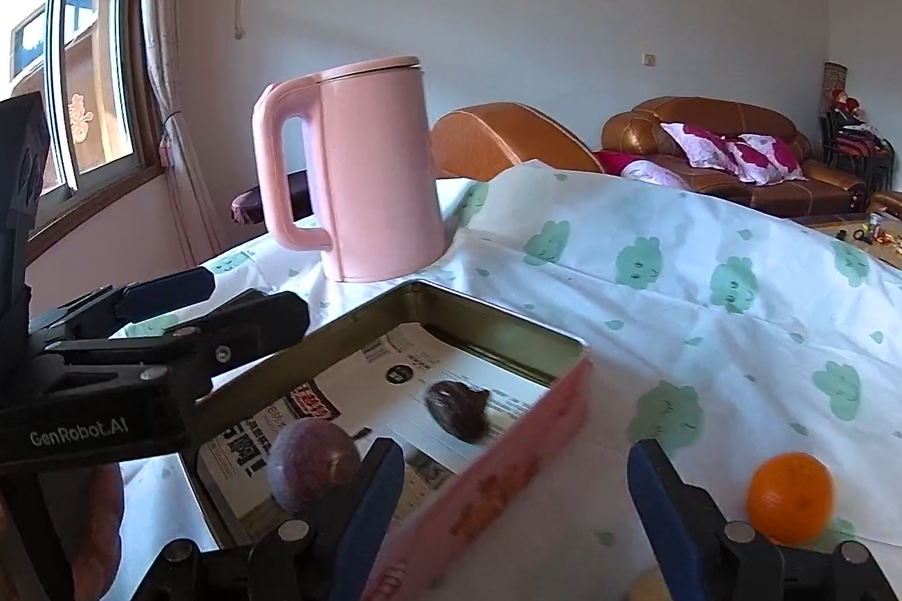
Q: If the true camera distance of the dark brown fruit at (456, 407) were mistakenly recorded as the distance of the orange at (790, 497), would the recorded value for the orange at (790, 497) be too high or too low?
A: too high
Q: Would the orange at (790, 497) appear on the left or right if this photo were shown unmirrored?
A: right
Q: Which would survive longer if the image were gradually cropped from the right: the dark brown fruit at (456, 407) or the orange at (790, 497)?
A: the dark brown fruit
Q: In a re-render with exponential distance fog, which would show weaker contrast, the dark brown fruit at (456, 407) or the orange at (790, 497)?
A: the dark brown fruit
